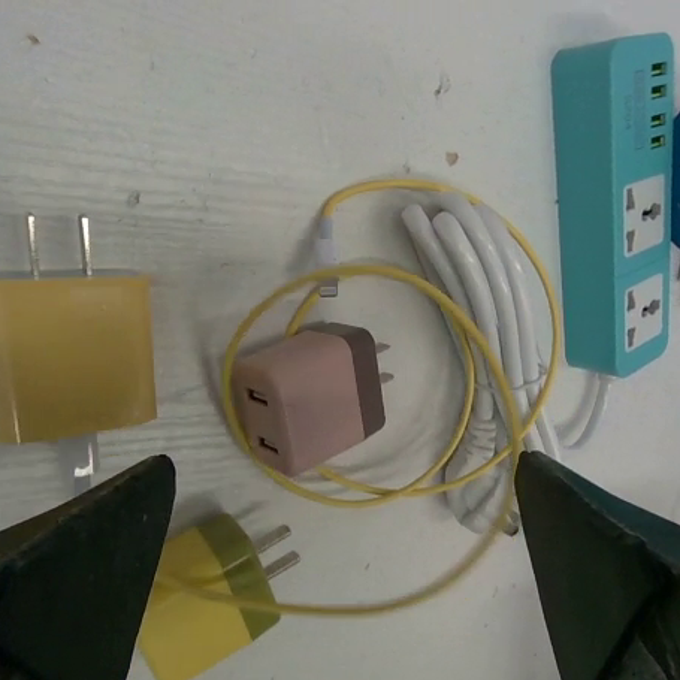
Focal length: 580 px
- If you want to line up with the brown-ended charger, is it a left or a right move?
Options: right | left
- left
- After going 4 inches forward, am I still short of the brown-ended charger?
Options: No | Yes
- No
